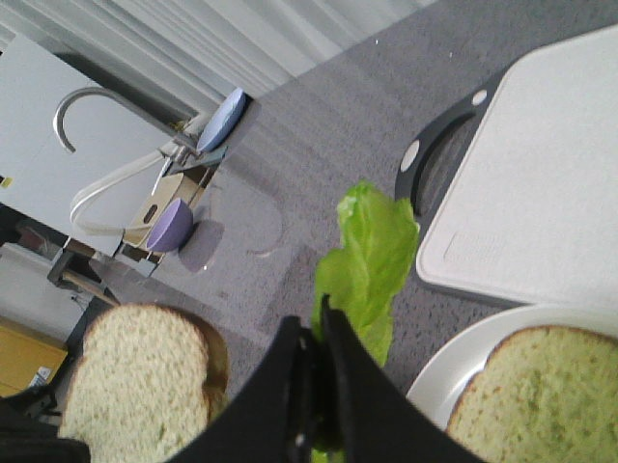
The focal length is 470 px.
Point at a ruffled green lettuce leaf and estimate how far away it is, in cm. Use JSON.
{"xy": [372, 260], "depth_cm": 13.0}
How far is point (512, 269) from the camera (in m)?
0.318
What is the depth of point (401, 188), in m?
0.457
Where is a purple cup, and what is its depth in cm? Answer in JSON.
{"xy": [172, 223], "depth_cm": 99.9}
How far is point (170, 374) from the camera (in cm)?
25.2
